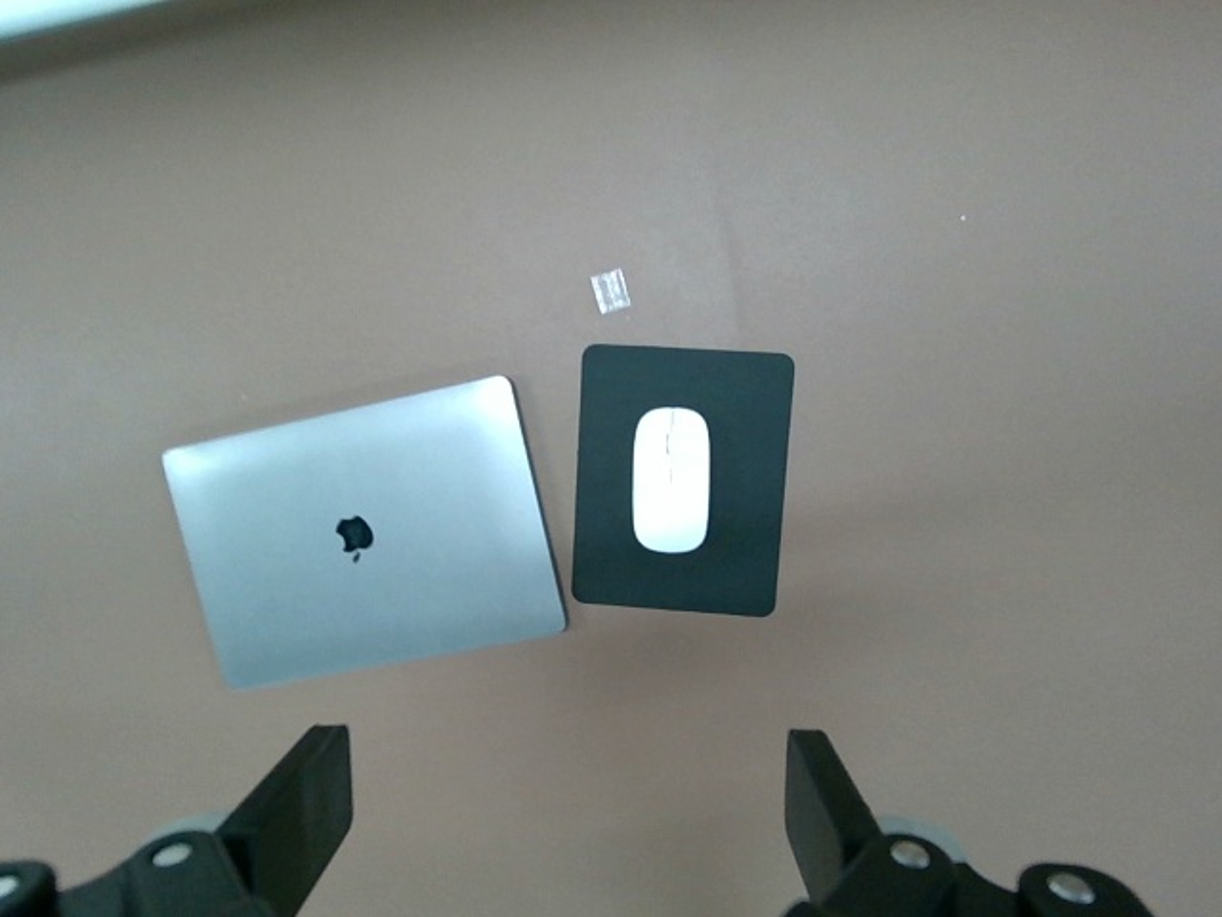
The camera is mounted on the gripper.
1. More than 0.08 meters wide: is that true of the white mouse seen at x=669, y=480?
no
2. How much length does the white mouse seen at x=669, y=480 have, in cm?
11.5 centimeters
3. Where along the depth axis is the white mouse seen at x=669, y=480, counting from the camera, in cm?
58.2 centimeters
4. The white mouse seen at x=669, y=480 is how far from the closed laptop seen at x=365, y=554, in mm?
253 millimeters
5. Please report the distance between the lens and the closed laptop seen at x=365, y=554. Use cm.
59.9 centimeters
